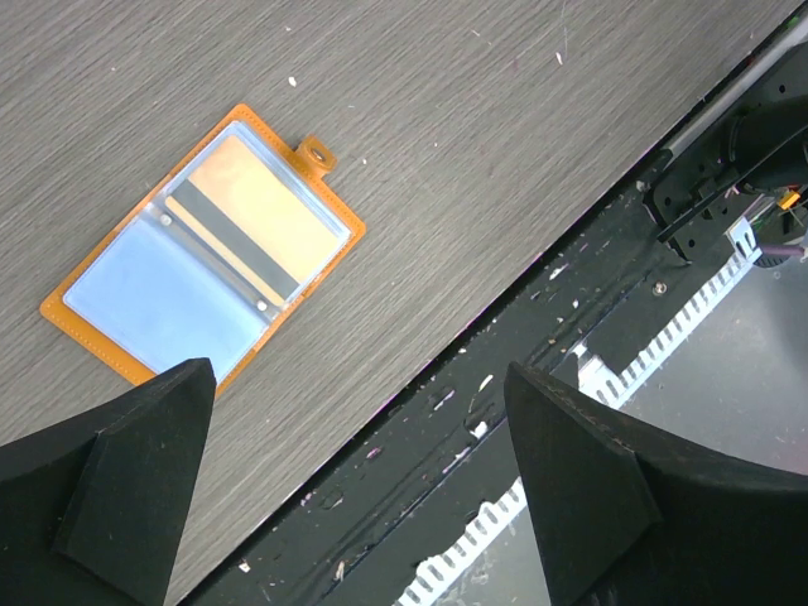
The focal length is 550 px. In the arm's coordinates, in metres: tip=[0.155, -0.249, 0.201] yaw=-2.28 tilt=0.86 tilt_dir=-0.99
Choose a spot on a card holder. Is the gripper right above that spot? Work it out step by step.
Card holder: pixel (191, 283)
Where the gripper would land: (266, 318)
Offset right in the image ~ -0.042 m
Offset up in the image ~ 0.021 m
Image right, in the arm's axes = (cos(yaw), sin(yaw)) = (cos(-2.28), sin(-2.28)) = (-0.651, -0.759)
Image up, in the arm's axes = (-sin(yaw), cos(yaw)) = (0.759, -0.651)
Move = offset right * image right + offset up * image up = -0.042 * (-0.651, -0.759) + 0.021 * (0.759, -0.651) = (0.043, 0.018) m
Goal = tip + move = (0.155, -0.249) + (0.043, 0.018) = (0.198, -0.231) m
Length of the move = sqrt(0.043**2 + 0.018**2) = 0.047 m
Lined up (within 0.02 m)? 0.047 >= 0.02, so no
